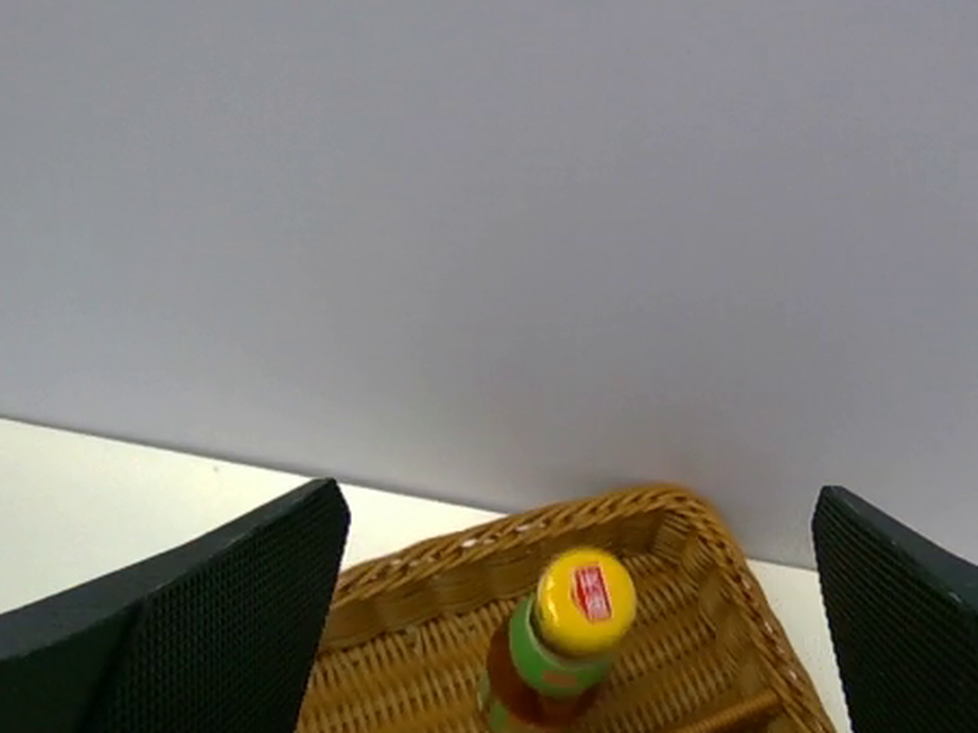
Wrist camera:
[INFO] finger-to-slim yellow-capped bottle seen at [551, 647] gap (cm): 16
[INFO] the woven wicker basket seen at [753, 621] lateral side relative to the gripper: right
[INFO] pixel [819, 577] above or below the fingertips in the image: below
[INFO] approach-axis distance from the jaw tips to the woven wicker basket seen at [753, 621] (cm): 11
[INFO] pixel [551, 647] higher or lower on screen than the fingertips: lower
